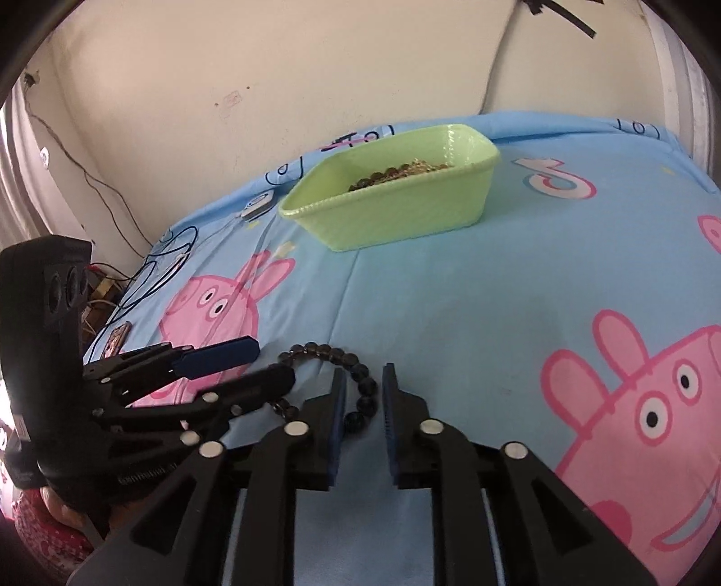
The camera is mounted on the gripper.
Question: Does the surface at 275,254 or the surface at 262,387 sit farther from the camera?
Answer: the surface at 275,254

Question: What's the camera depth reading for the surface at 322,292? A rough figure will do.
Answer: 20 cm

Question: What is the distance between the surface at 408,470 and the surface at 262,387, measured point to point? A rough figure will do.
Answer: 9 cm

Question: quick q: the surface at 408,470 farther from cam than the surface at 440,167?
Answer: no

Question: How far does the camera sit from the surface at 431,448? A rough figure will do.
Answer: 7 cm

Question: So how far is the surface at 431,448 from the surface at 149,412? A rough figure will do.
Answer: 11 cm

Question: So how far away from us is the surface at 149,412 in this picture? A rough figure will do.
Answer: 8 cm

